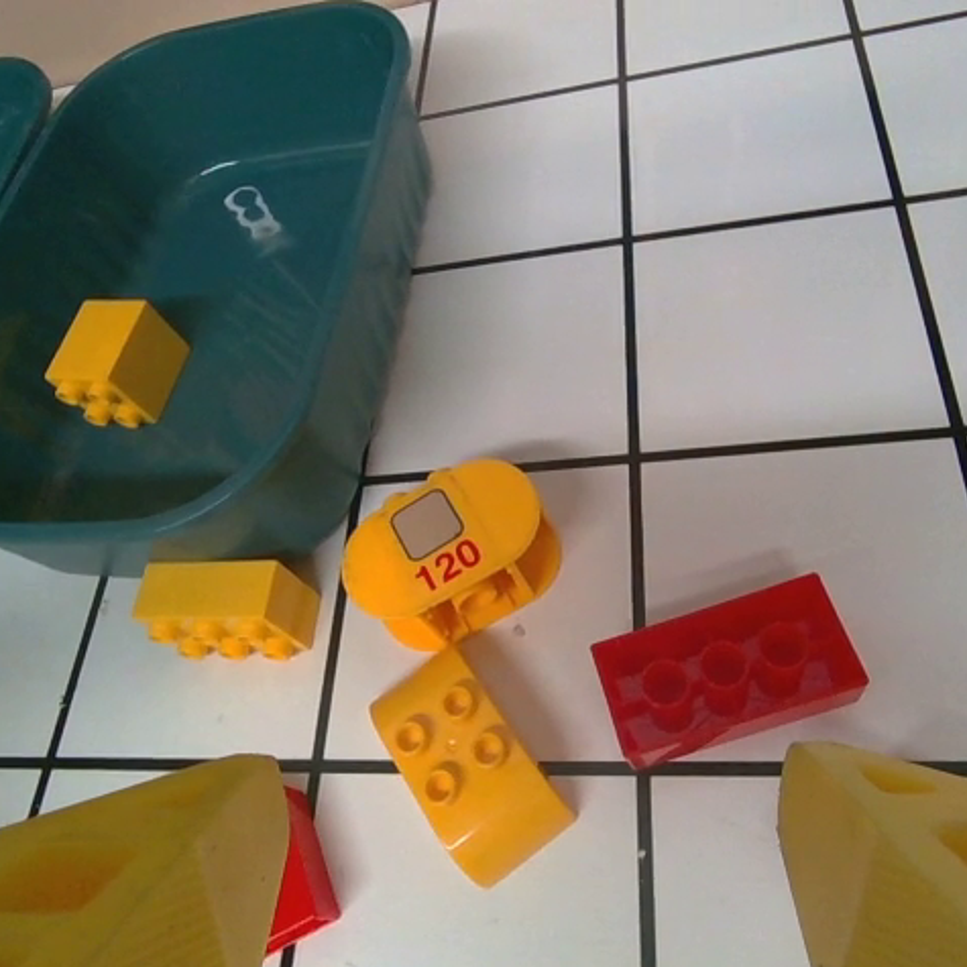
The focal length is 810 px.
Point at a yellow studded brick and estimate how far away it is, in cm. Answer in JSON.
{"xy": [226, 607], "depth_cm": 24.4}
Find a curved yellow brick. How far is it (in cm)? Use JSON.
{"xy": [471, 764], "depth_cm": 21.6}
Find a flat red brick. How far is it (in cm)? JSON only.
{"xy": [729, 668], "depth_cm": 20.8}
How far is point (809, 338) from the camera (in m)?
0.275
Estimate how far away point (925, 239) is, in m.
0.282
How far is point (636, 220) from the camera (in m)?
0.320
